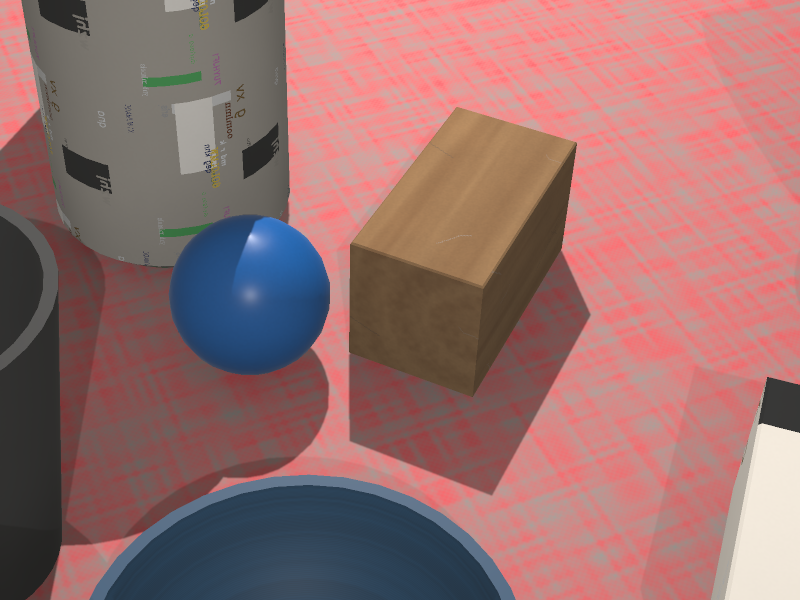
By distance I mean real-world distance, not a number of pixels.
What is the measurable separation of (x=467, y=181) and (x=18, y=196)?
0.147m

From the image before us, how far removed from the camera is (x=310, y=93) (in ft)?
1.572

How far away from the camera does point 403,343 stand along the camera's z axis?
0.376 metres

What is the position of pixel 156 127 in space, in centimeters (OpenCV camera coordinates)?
(-6.4, -4.6, 37.0)

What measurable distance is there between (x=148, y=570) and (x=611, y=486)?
4.77 inches

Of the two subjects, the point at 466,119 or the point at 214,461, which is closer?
the point at 214,461

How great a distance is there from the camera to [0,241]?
30.4 cm

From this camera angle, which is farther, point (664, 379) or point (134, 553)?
point (664, 379)

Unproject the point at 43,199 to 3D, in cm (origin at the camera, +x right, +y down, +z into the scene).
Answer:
(-11.0, -3.1, 43.3)

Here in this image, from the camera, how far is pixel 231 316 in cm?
35.3

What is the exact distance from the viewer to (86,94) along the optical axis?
367 millimetres

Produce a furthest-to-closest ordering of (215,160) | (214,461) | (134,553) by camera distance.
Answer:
(215,160) → (214,461) → (134,553)

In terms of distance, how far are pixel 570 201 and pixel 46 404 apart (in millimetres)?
203

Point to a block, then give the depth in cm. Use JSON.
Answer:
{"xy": [459, 249], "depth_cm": 36.0}

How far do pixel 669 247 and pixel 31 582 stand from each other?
21.2 cm

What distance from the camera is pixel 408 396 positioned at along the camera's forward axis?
0.377 metres

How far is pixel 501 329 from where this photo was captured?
1.257 ft

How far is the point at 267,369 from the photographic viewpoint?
0.367 meters
